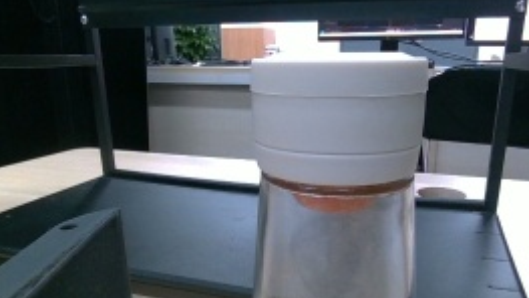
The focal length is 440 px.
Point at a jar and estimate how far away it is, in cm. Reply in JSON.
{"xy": [332, 248], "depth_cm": 14.1}
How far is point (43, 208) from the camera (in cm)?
41.3
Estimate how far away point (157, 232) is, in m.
0.344
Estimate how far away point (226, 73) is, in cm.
169.2
